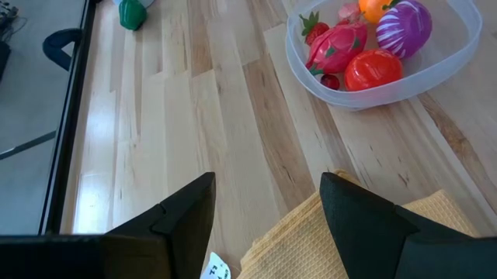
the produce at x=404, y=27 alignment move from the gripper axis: 6 inches right and 3 inches up
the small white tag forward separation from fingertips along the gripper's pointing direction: 4 inches
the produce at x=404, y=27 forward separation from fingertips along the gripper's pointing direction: 7 inches
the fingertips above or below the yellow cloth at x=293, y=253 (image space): above
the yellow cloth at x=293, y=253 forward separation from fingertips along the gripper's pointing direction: 3 inches
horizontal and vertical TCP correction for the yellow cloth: 1 inch right / 4 inches down
